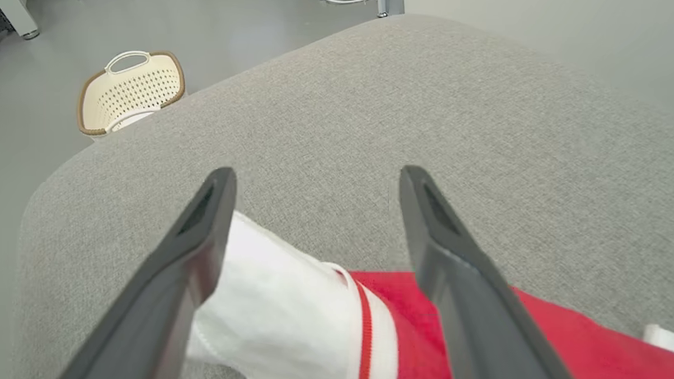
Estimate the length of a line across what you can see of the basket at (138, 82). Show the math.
Physical span ≈ 25.9 cm
Endpoints: (76, 114), (178, 62)
Span in the image = √((178 − 76)² + (114 − 62)²) = 114 px
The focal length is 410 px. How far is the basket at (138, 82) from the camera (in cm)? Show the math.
Distance from the camera = focal length × physical span / span in the image = 410 × 25.9 / 114 = 93.1 cm
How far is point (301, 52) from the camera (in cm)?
46.8
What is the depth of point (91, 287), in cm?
26.4
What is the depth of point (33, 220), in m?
0.34
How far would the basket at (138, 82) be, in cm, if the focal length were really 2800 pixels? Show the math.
Distance from the camera = focal length × physical span / span in the image = 2800 × 25.9 / 114 = 636.1 cm
